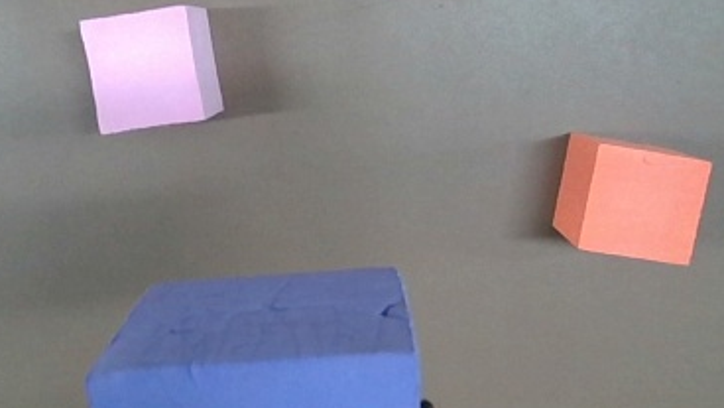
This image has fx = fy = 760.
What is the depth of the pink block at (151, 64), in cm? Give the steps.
True span: about 6.1 cm
Opposite edges: (143, 12), (161, 125)
Apparent span = sqrt((161 - 143)^2 + (125 - 12)^2) = 114 px
Depth = focal length * true span / apparent span = 760 * 6.1 / 114 = 40.7 cm
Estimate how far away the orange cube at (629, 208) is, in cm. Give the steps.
True span: about 6.0 cm
Opposite edges: (621, 254), (641, 146)
Apparent span = sqrt((641 - 621)^2 + (254 - 146)^2) = 110 px
Depth = focal length * true span / apparent span = 760 * 6.0 / 110 = 41.5 cm
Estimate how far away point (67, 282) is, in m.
0.488
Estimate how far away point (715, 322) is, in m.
0.474
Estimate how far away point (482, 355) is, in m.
0.484
